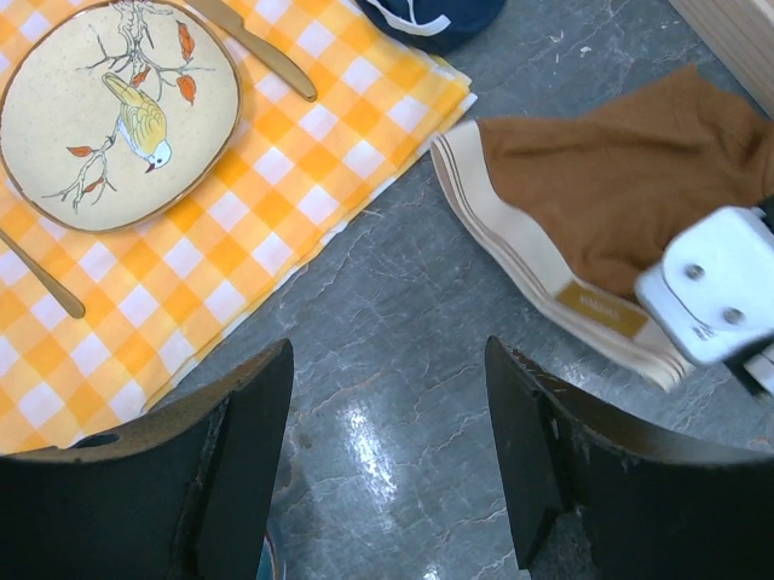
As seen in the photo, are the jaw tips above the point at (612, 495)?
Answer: yes
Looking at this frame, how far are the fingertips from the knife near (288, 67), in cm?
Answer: 32.3
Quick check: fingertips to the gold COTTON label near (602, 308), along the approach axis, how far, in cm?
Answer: 11.7
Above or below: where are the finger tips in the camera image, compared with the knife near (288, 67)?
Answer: below
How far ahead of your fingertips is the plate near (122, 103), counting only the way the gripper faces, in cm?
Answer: 28.7
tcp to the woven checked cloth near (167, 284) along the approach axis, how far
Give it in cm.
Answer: 15.5
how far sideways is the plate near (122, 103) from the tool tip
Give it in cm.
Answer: 22.1 left
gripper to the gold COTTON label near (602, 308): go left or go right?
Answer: right
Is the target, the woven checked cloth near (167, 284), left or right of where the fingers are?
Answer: left
